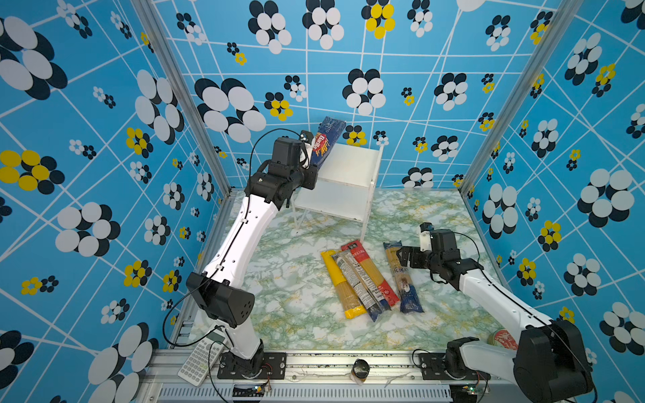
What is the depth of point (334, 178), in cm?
79.6
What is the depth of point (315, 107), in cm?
94.8
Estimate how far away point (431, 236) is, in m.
0.702
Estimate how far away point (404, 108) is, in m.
0.953
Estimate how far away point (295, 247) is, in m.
1.026
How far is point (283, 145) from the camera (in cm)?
53.3
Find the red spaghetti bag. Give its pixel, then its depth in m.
(354, 248), 0.984 m
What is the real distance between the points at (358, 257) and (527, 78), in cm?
83.9
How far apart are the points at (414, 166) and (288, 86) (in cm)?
65.7
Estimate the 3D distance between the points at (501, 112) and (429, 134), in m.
0.263
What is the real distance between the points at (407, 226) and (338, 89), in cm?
62.7
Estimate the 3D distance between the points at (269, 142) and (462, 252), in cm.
92.9
